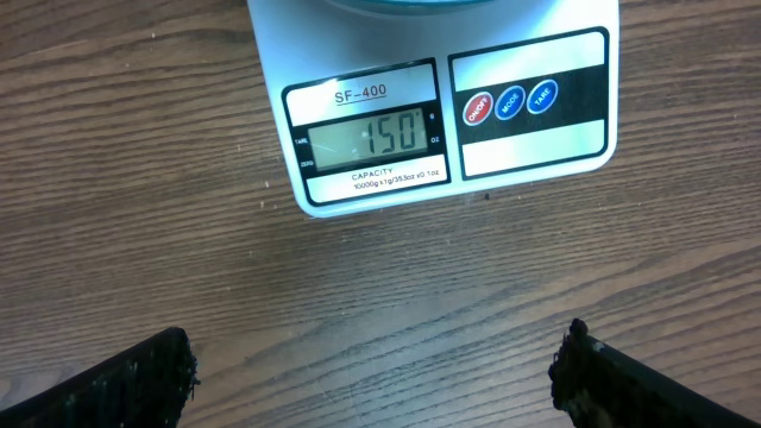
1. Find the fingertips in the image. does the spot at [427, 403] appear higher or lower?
Lower.
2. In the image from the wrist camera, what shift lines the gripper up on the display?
Left 0.004 m, up 0.026 m.
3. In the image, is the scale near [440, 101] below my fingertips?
No.
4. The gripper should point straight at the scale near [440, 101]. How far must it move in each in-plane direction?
Right 0.026 m, up 0.042 m.
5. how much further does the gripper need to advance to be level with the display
Around 0.102 m.
